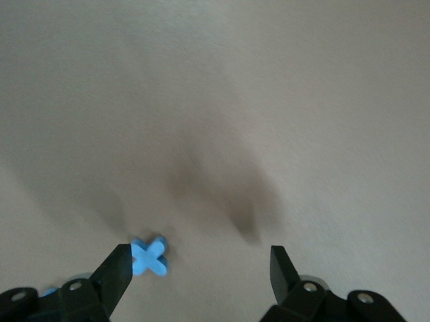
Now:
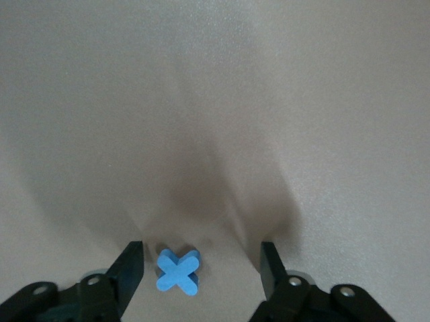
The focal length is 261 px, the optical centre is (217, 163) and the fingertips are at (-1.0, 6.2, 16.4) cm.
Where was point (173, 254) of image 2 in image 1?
[142, 242]
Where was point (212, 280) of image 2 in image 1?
[180, 260]
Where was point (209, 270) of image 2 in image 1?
[176, 252]
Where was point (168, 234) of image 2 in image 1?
[138, 225]
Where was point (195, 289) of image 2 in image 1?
[165, 270]
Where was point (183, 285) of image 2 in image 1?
[154, 268]
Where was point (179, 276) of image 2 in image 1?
[149, 261]
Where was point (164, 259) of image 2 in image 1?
[134, 248]
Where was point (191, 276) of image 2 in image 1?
[160, 259]
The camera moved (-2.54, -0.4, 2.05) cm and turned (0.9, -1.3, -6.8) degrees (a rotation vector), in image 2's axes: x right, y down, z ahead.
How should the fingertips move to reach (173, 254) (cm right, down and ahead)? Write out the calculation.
Same point in image 1: (142, 242)
Lens distortion: small
Corrected for the turn = (142, 242) rotated by (-0.9, 1.3, 6.8) degrees = (139, 237)
Shift in x = 139 - 173 = -34 px
Pixels from centre = 139 - 217 = -78 px
Depth = (focal length · move right - pixels from centre · move ahead) / shift = (261 · (-2.54) - (-78) · 2.05) / (-34) = (-662.94 - (-159.9)) / (-34) = -503.04 / (-34) = 14.8 cm
Right of the camera = (x - centre x) · depth / focal length = (173 - 217) · 14.8 / 261 = -2.5 cm
Down from the camera = (y - centre y) · depth / focal length = (254 - 163) · 14.8 / 261 = 5.2 cm
From the fingertips = (right, down, depth) - fingertips = (-2.5, 5.2, 14.8) - (-1.0, 6.2, 16.4) = (-1.5, -1.0, -1.6) cm
Would the fingertips close on that exact spot? maybe
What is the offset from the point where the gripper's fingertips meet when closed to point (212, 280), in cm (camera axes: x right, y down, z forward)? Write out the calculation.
Same point in image 1: (180, 260)
Lens distortion: small
Corrected for the turn = (180, 260) rotated by (-0.9, 1.3, 6.8) degrees = (174, 260)
Shift in x = 174 - 212 = -38 px
Pixels from centre = 174 - 217 = -43 px
Depth = (focal length · move right - pixels from centre · move ahead) / shift = (261 · (-2.54) - (-43) · 2.05) / (-38) = (-662.94 - (-88.15)) / (-38) = -574.79 / (-38) = 15.1 cm
Right of the camera = (x - centre x) · depth / focal length = (212 - 217) · 15.1 / 261 = -0.3 cm
Down from the camera = (y - centre y) · depth / focal length = (280 - 163) · 15.1 / 261 = 6.8 cm
From the fingertips = (right, down, depth) - fingertips = (-0.3, 6.8, 15.1) - (-1.0, 6.2, 16.4) = (0.7, 0.6, -1.3) cm
Would the fingertips close on that exact spot? yes
